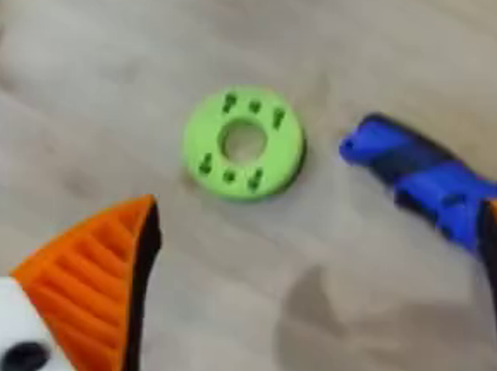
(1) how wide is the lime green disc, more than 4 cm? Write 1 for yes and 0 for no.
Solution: 1
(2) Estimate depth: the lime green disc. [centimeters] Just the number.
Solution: 46.0
